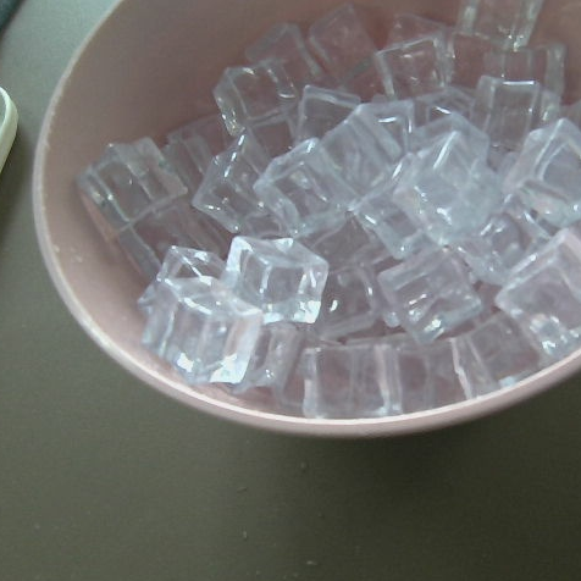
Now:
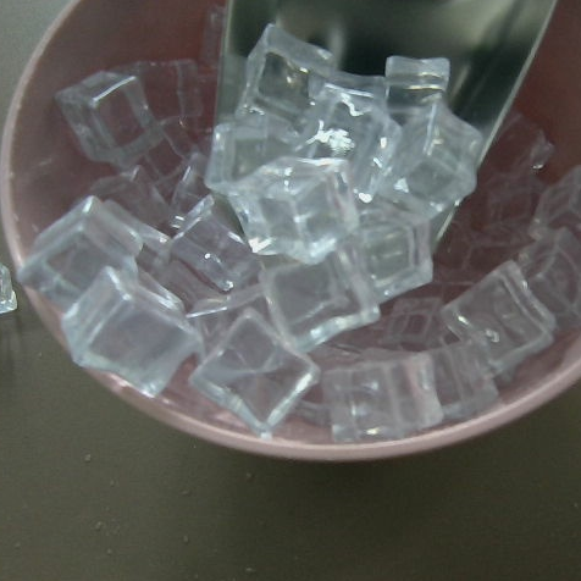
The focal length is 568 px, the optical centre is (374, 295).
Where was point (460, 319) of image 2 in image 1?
moved
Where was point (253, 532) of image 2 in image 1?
[312, 524]
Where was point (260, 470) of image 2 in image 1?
[315, 460]
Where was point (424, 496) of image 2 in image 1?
[487, 473]
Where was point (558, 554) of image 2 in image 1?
out of view
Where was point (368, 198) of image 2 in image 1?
moved
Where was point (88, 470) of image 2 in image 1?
[148, 473]
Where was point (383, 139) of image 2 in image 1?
moved
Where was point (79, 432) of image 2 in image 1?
[138, 437]
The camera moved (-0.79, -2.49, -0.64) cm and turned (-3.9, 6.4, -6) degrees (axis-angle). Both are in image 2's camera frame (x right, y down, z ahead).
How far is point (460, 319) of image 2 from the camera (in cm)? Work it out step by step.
Match in image 1: it moved, so can't triangulate
Depth by eye ≈ 17.6 cm
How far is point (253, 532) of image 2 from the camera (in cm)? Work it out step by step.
Match in image 1: (312, 524)
Lens distortion: small
Corrected for the turn = (312, 524) rotated by (3.9, -6.4, 6) degrees = (227, 473)
Disparity in y = 473 − 532 = -59 px
Pixels from centre = 473 − 295 = 178 px
Depth = (focal length × move down − pixels from centre × move ahead) ÷ disparity = (568 × (-2.49) − 178 × (-0.64)) ÷ (-59) = (-1414.32 − (-113.92)) ÷ (-59) = -1300.4 ÷ (-59) = 22.0 cm
